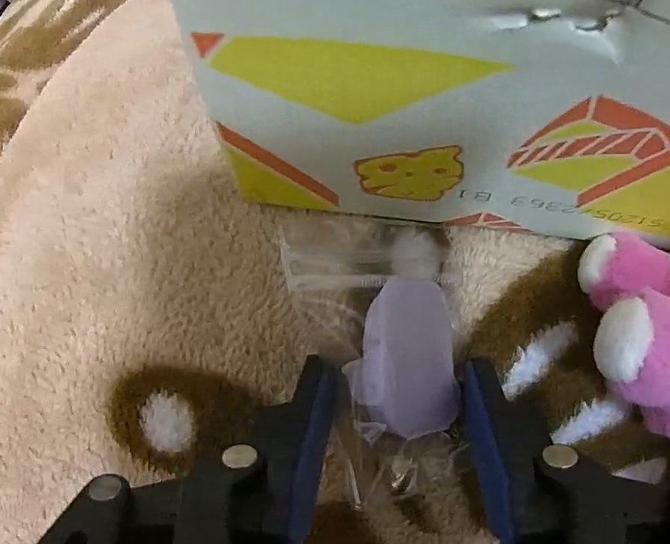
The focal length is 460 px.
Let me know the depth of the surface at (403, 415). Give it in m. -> Around 0.107 meters
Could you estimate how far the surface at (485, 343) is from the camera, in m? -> Around 0.128 meters
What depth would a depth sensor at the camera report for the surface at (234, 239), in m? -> Around 0.137 meters
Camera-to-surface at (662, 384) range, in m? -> Around 0.077 meters
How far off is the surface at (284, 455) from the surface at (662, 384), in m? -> Around 0.079 meters
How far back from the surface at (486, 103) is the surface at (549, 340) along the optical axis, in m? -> Around 0.047 meters
